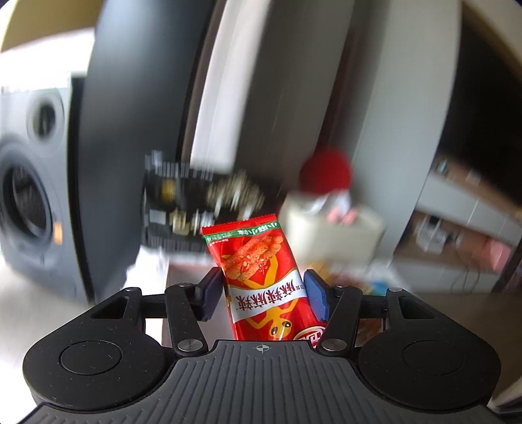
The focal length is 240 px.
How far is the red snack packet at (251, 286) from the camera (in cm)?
14.3
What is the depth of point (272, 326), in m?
0.126
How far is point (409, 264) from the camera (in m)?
1.265
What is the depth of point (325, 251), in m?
0.472
